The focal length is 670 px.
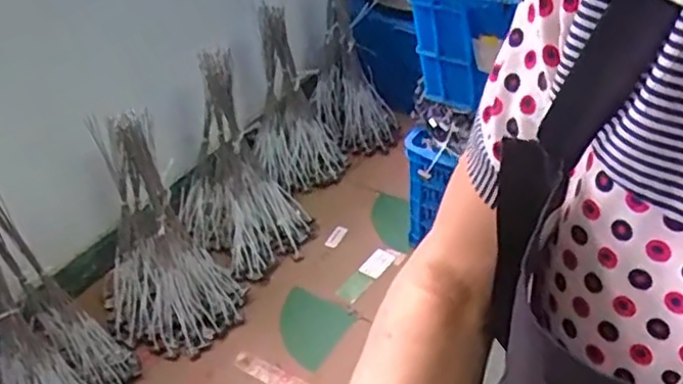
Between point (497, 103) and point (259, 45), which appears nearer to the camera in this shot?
point (497, 103)

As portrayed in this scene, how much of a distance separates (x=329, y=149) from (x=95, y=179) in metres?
0.762

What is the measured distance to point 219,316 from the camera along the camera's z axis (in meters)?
1.714

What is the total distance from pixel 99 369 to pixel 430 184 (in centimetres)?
91.8

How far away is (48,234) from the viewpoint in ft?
5.012

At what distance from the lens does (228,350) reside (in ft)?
5.303

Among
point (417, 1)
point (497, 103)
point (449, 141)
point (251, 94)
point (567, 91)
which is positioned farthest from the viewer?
point (251, 94)

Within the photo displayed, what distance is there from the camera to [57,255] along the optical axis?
1.573 metres

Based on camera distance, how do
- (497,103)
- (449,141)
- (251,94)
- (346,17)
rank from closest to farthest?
(497,103) < (449,141) < (251,94) < (346,17)

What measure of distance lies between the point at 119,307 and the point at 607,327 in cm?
157.7

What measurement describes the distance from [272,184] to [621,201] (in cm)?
168.6

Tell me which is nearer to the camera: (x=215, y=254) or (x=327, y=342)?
(x=327, y=342)

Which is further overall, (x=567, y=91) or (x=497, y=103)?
(x=497, y=103)

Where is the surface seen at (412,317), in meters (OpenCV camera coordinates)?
(0.041, 0.073, 0.388)

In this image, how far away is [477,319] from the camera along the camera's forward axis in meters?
0.401

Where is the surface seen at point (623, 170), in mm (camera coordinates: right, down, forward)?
(111, -9, 262)

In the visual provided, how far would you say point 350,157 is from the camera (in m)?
2.115

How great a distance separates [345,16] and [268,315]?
0.902 m

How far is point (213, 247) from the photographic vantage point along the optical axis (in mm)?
1897

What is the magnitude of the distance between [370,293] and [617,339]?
4.836ft

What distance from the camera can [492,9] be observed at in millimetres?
1210

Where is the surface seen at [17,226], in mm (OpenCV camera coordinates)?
(-683, 72, 1410)

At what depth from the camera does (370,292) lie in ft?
5.716
